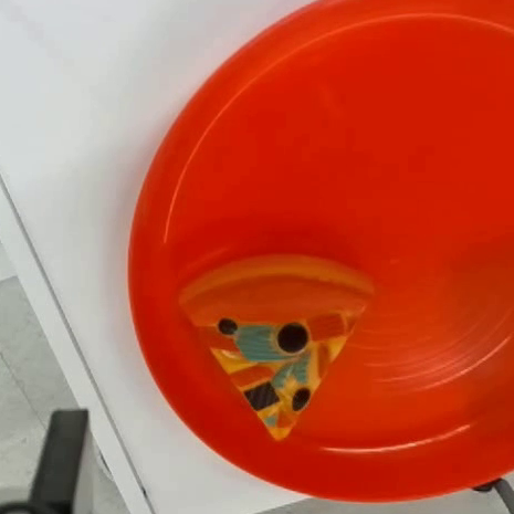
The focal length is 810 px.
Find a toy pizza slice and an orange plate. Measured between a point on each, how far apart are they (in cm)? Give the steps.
Toy pizza slice: pixel (274, 306), depth ≈ 27.3 cm
Orange plate: pixel (437, 137), depth ≈ 26.5 cm
Gap across the image ≈ 7.6 cm
Depth gap = 27.3 − 26.5 = 0.8 cm
Total distance = √(gap across the image² + depth gap²) = √(7.6² + 0.8²) = 7.6 cm
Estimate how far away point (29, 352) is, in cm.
126.7
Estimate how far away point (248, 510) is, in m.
0.332
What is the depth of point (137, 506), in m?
0.336
